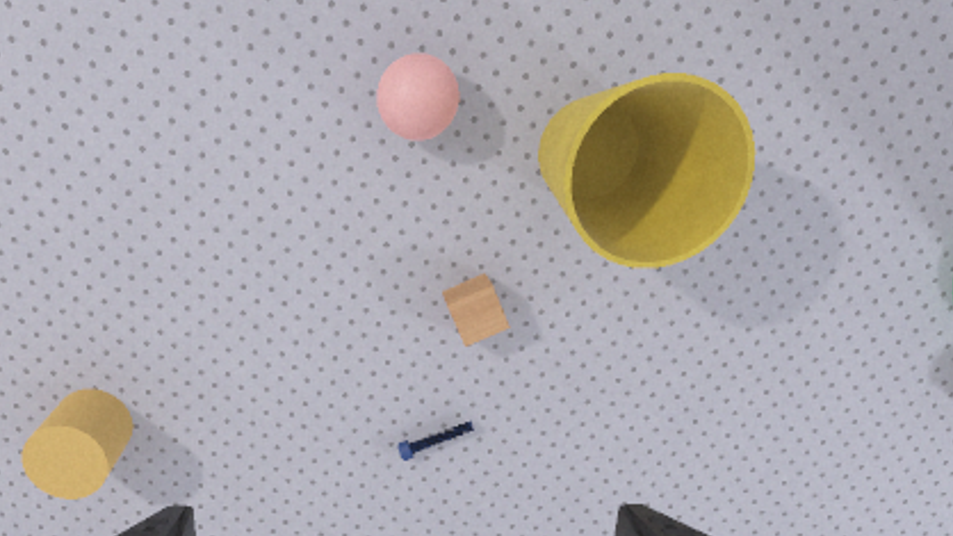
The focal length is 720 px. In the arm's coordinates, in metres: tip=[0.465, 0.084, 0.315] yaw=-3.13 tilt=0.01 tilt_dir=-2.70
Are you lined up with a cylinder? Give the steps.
Cylinder: pixel (78, 443)
Spot straight below the gripper: (373, 233)
Error right in the image ≈ -0.169 m
Error up in the image ≈ -0.111 m
Image right, in the arm's axes = (cos(yaw), sin(yaw)) = (cos(-3.13), sin(-3.13)) = (-1.000, -0.012)
Image up, in the arm's axes = (-sin(yaw), cos(yaw)) = (0.012, -1.000)
Move = error right × image right + error up × image up = -0.169 × (-1.000, -0.012) + (-0.111) × (0.012, -1.000) = (0.168, 0.113) m
Target = tip + move = (0.465, 0.084) + (0.168, 0.113) = (0.633, 0.197) m
Distance to move = √(0.168² + 0.113²) = 0.202 m
Lined up (within 0.02 m)? 0.202 ≥ 0.02, so no
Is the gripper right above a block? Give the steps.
Block: pixel (475, 309)
Spot straight below the gripper: (373, 233)
Error right in the image ≈ 0.058 m
Error up in the image ≈ -0.038 m
Image right, in the arm's axes = (cos(yaw), sin(yaw)) = (cos(-3.13), sin(-3.13)) = (-1.000, -0.012)
Image up, in the arm's axes = (-sin(yaw), cos(yaw)) = (0.012, -1.000)
Move = error right × image right + error up × image up = 0.058 × (-1.000, -0.012) + (-0.038) × (0.012, -1.000) = (-0.058, 0.037) m
Target = tip + move = (0.465, 0.084) + (-0.058, 0.037) = (0.407, 0.121) m
Distance to move = √((-0.058)² + 0.037²) = 0.069 m
Lined up (within 0.02 m)? 0.069 ≥ 0.02, so no
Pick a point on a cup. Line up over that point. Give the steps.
Cup: pixel (650, 167)
Spot straight below the gripper: (373, 233)
Error right in the image ≈ 0.149 m
Error up in the image ≈ 0.041 m
Image right, in the arm's axes = (cos(yaw), sin(yaw)) = (cos(-3.13), sin(-3.13)) = (-1.000, -0.012)
Image up, in the arm's axes = (-sin(yaw), cos(yaw)) = (0.012, -1.000)
Move = error right × image right + error up × image up = 0.149 × (-1.000, -0.012) + 0.041 × (0.012, -1.000) = (-0.149, -0.043) m
Target = tip + move = (0.465, 0.084) + (-0.149, -0.043) = (0.316, 0.041) m
Distance to move = √((-0.149)² + (-0.043)²) = 0.155 m
Lined up before moving (within 0.02 m)? 0.155 ≥ 0.02, so no
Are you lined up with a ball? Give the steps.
Ball: pixel (418, 96)
Spot straight below the gripper: (373, 233)
Error right in the image ≈ 0.020 m
Error up in the image ≈ 0.077 m
Image right, in the arm's axes = (cos(yaw), sin(yaw)) = (cos(-3.13), sin(-3.13)) = (-1.000, -0.012)
Image up, in the arm's axes = (-sin(yaw), cos(yaw)) = (0.012, -1.000)
Move = error right × image right + error up × image up = 0.020 × (-1.000, -0.012) + 0.077 × (0.012, -1.000) = (-0.019, -0.077) m
Target = tip + move = (0.465, 0.084) + (-0.019, -0.077) = (0.446, 0.007) m
Distance to move = √((-0.019)² + (-0.077)²) = 0.079 m
Lined up (within 0.02 m)? 0.079 ≥ 0.02, so no
